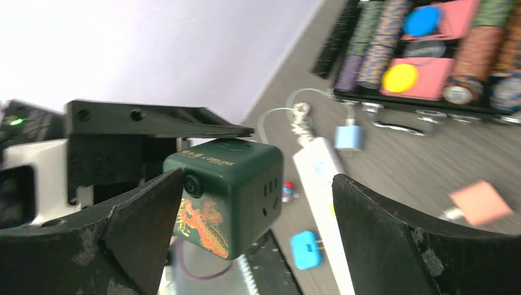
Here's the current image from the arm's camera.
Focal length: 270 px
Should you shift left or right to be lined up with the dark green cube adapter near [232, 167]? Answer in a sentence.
The dark green cube adapter near [232, 167] lies to the gripper's left.
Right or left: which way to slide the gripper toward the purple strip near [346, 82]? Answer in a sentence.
The purple strip near [346, 82] lies to the gripper's right.
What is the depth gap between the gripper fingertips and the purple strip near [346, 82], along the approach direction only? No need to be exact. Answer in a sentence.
The along-axis distance from the fingertips to the purple strip near [346, 82] works out to 32 centimeters.
